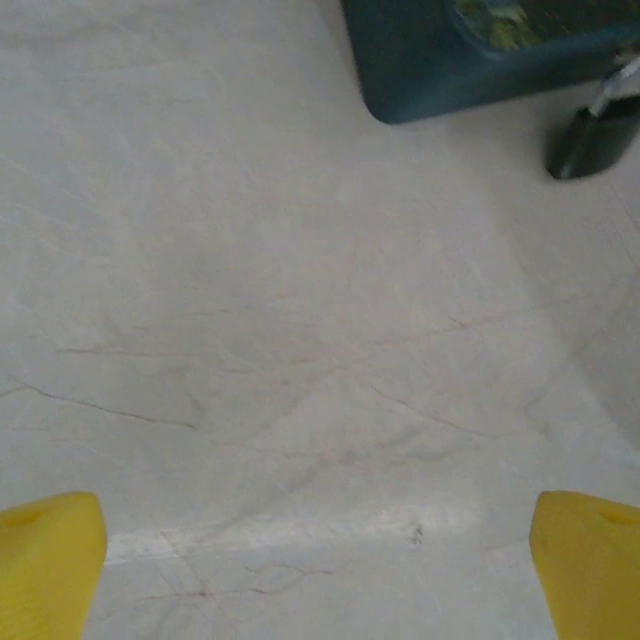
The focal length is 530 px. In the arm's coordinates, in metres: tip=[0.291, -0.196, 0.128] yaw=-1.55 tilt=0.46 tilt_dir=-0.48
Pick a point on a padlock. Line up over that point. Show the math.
Padlock: pixel (604, 127)
Spot straight below the gripper: (249, 400)
Gap right in the image ≈ 0.125 m
Gap up in the image ≈ 0.099 m
Image right, in the arm's axes = (cos(yaw), sin(yaw)) = (cos(-1.55), sin(-1.55)) = (0.021, -1.000)
Image up, in the arm's axes = (-sin(yaw), cos(yaw)) = (1.000, 0.021)
Move = gap right × image right + gap up × image up = 0.125 × (0.021, -1.000) + 0.099 × (1.000, 0.021) = (0.102, -0.123) m
Target = tip + move = (0.291, -0.196) + (0.102, -0.123) = (0.393, -0.319) m
Distance to move = √(0.102² + (-0.123)²) = 0.160 m
Lined up before the move (within 0.02 m)? 0.160 ≥ 0.02, so no
